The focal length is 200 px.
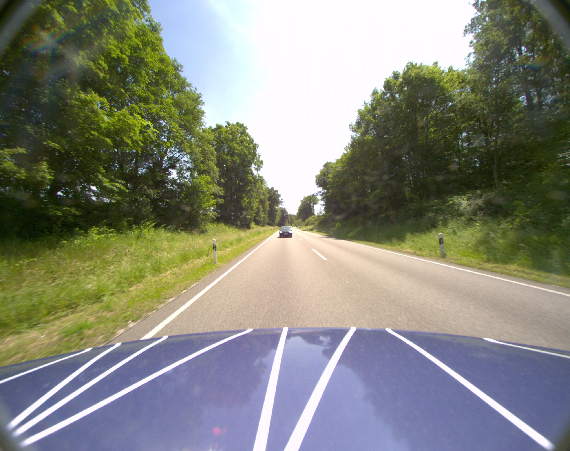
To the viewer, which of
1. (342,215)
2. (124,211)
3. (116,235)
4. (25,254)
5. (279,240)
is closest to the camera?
(25,254)

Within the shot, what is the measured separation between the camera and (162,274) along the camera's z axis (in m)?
7.12

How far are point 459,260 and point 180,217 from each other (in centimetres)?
1893

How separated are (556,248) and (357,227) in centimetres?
2629

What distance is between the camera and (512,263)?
7.22 meters

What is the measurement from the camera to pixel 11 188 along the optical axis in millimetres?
8036

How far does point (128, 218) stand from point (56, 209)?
224 inches

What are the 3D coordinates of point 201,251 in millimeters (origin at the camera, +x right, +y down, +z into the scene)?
(-4470, 1248, 10554)

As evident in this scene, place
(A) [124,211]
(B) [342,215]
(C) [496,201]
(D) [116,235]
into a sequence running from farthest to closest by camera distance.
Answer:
1. (B) [342,215]
2. (C) [496,201]
3. (A) [124,211]
4. (D) [116,235]

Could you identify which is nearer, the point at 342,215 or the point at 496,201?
the point at 496,201

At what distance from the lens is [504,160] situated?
790 inches

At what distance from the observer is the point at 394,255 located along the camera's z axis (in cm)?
996

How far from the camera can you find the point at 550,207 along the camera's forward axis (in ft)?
33.6

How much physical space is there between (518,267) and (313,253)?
797 cm

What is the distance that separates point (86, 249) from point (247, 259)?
6.47 m

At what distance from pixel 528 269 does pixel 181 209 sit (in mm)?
21829

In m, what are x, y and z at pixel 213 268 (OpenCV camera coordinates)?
(-2.85, 1.62, 7.88)

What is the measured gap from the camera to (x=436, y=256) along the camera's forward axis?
32.8 ft

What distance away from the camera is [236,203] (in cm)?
3965

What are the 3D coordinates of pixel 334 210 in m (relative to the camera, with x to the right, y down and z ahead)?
(16.29, -5.76, 67.42)

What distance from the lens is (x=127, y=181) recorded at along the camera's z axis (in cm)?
1542

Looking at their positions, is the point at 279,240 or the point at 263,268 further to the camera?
the point at 279,240

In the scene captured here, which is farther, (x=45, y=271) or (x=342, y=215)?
(x=342, y=215)
